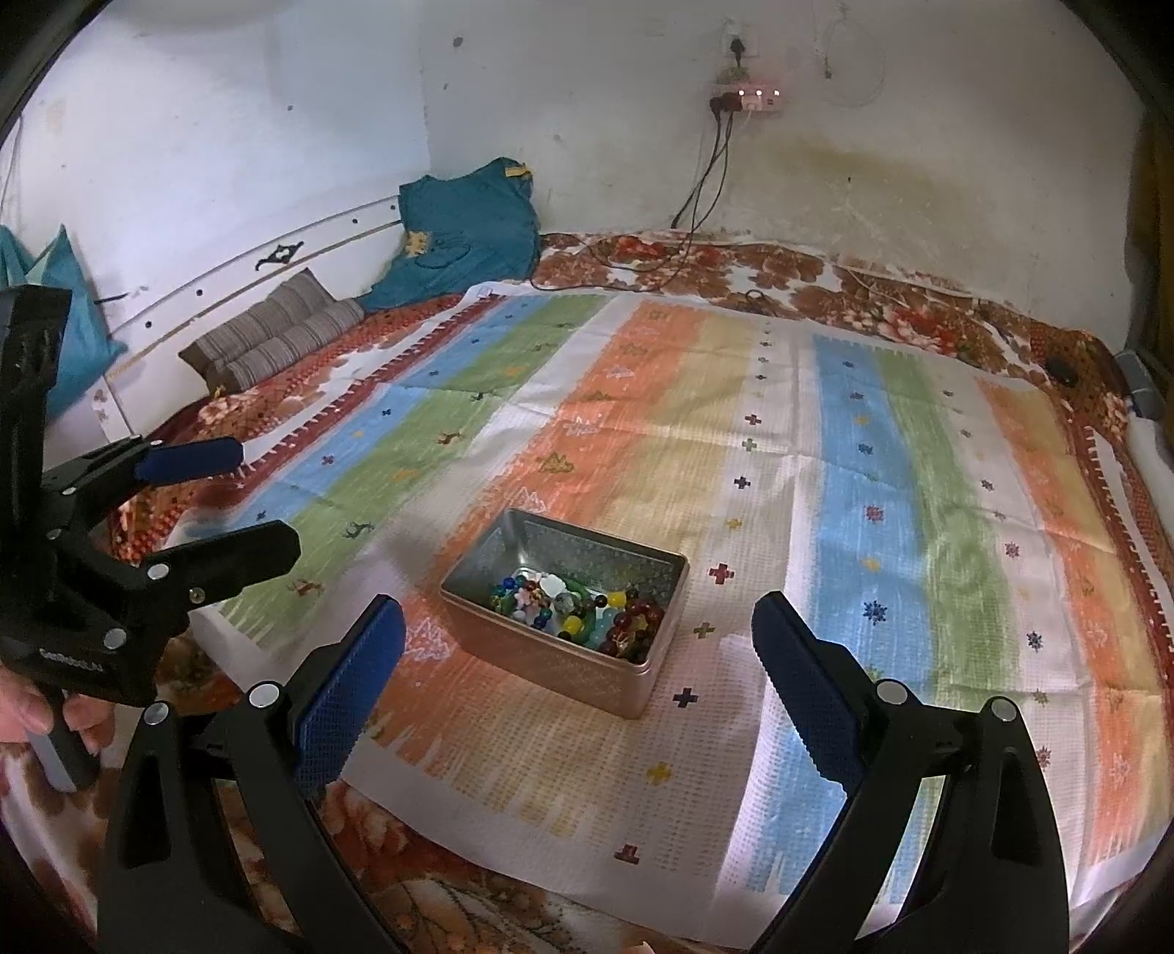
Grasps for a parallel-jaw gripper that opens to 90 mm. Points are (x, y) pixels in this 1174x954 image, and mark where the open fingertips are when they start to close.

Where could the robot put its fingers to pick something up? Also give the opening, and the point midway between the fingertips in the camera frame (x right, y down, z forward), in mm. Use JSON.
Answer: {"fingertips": [[500, 680], [537, 619]], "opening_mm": 49, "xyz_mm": [-42, 107, 269]}

